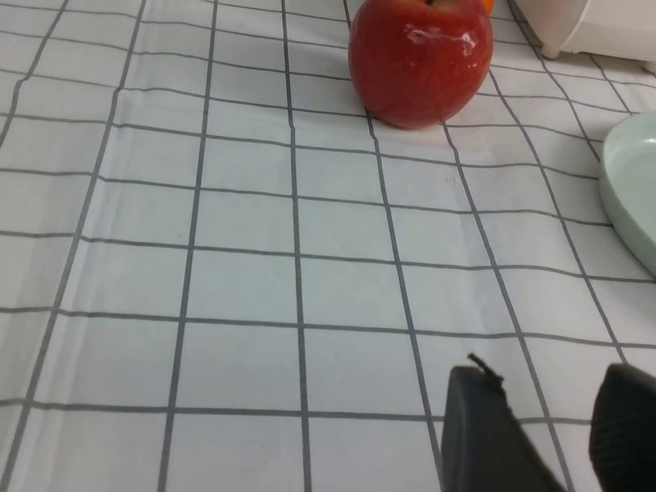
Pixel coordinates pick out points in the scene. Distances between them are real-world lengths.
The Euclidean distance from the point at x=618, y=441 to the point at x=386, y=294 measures 17 centimetres.
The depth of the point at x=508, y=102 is 42 centimetres.
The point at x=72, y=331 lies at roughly 23 centimetres from the camera.
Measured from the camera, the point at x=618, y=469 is 11 centimetres away.
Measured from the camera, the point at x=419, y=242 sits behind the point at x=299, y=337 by 5 centimetres.
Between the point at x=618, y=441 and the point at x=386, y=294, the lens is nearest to the point at x=618, y=441.
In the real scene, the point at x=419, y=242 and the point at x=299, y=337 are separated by 9 centimetres, point to point.
